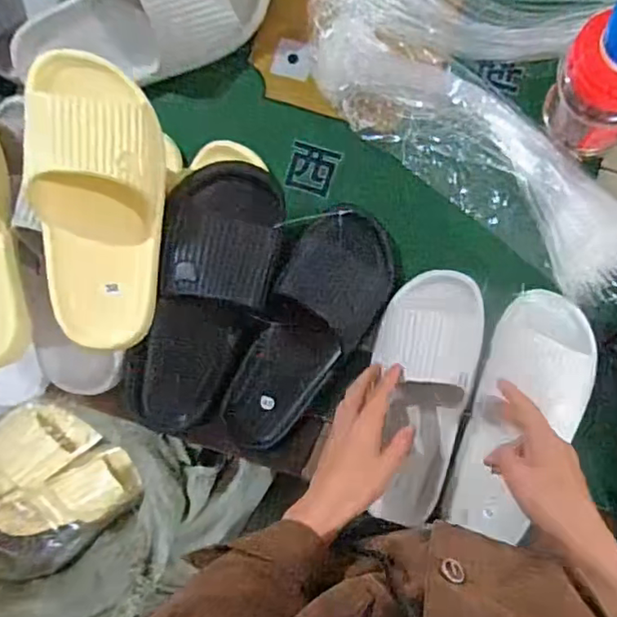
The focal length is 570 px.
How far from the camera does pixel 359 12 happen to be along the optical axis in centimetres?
66.4

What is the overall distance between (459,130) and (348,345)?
0.27 m

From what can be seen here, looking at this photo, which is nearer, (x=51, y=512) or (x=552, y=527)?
(x=552, y=527)

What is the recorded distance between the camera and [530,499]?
39.8 centimetres

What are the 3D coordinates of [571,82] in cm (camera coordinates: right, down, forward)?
(25.2, -21.2, 52.3)

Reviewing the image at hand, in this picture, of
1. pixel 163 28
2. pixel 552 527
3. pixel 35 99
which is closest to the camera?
pixel 552 527

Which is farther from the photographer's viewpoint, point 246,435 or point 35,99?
point 246,435

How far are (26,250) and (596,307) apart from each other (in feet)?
1.87

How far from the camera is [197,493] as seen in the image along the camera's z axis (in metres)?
0.86

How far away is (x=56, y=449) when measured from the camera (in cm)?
89.9

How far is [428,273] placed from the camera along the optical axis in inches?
24.25

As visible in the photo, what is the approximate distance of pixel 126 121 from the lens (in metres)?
0.55

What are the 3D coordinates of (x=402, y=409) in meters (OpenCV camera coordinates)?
(0.103, 0.109, 0.591)

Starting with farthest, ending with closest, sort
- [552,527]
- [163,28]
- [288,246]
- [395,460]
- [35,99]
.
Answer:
[163,28] → [288,246] → [35,99] → [395,460] → [552,527]

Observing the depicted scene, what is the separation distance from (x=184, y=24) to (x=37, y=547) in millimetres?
815

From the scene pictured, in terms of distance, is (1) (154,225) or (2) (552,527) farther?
(1) (154,225)

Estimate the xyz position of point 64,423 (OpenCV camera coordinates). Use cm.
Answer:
(-34.1, 17.1, 88.5)

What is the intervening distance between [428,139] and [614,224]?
22.3 cm

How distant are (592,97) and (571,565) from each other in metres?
0.42

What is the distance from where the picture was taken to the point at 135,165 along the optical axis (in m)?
0.53

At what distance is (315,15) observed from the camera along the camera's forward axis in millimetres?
610

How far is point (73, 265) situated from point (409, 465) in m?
0.37

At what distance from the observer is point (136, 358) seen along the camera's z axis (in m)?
0.61
